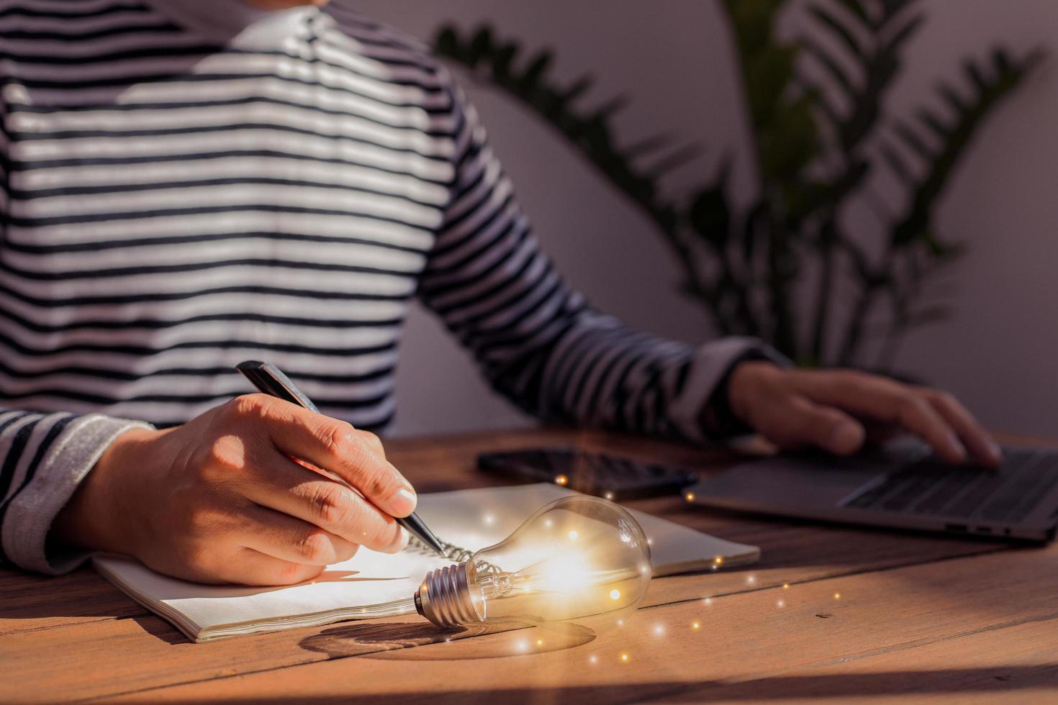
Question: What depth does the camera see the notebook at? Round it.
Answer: Approx. 25 inches.

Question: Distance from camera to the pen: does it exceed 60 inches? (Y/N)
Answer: N.

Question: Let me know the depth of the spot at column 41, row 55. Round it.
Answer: Approx. 38 inches.

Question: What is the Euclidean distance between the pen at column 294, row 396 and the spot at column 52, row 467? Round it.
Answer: Approx. 5 inches.

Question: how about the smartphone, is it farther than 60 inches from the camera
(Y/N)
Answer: N.

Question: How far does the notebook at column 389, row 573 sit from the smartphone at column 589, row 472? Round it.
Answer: Approx. 9 inches.

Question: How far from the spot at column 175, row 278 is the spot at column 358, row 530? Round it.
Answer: Approx. 16 inches.

